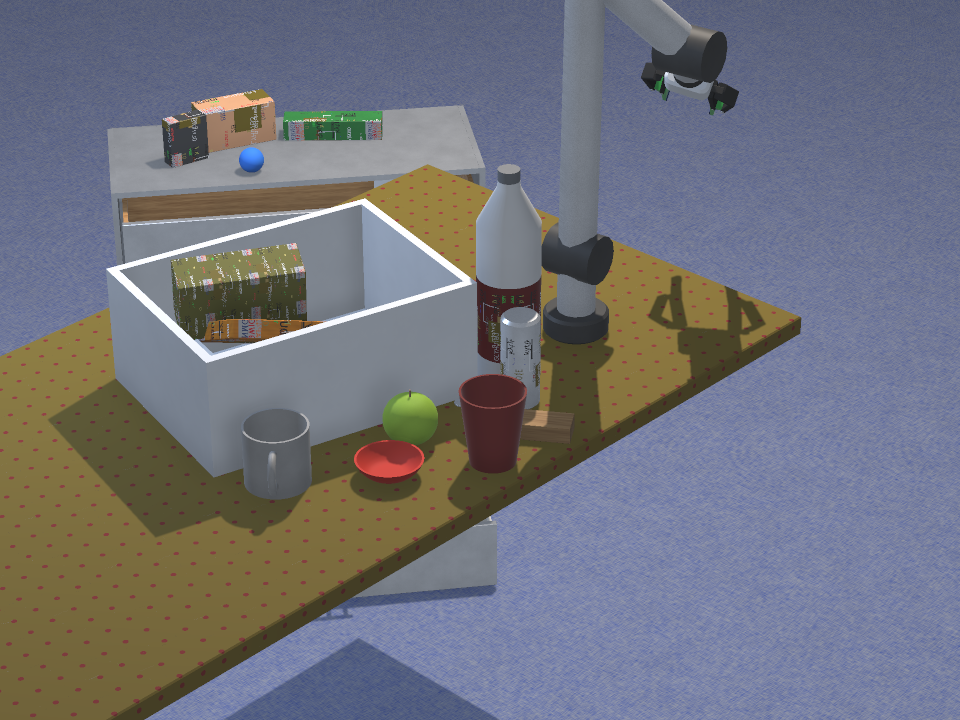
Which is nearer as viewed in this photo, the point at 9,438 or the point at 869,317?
the point at 9,438

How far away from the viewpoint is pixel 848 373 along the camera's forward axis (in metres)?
5.135

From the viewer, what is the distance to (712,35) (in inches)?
131.32

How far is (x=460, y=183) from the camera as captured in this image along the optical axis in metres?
3.982

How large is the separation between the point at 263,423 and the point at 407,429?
0.615 ft

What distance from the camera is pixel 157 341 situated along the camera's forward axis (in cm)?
327.5

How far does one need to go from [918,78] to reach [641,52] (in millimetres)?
723

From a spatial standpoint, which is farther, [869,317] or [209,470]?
[869,317]

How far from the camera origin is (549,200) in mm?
5835

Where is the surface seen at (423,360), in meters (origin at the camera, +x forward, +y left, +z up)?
(3.338, 0.075, -0.001)

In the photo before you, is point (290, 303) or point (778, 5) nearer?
point (290, 303)

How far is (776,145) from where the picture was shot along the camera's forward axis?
19.988 ft

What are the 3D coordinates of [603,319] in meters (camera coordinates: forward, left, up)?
(3.529, -0.174, 0.057)

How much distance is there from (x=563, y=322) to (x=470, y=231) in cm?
37.4

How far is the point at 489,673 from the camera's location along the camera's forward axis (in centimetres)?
426.1

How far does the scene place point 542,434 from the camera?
3.300 meters

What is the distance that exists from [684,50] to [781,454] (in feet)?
5.466
